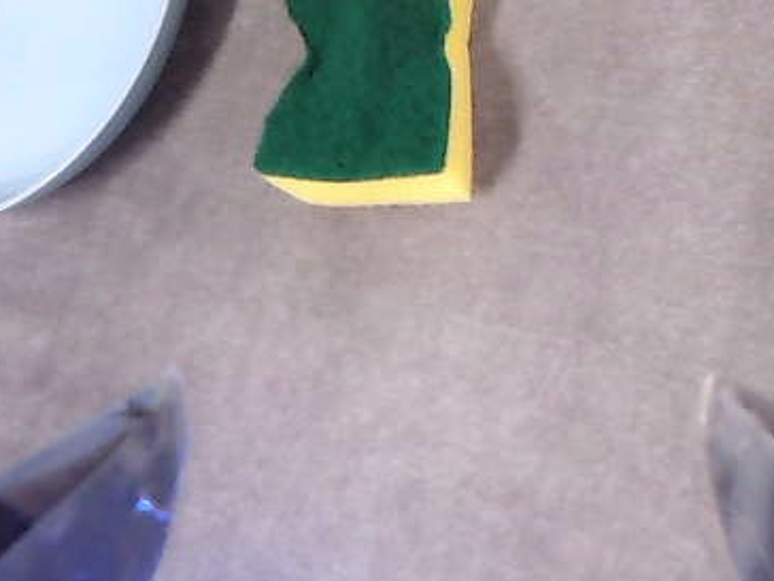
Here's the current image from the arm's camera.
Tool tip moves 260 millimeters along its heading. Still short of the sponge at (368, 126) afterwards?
No
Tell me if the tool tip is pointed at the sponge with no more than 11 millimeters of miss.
No
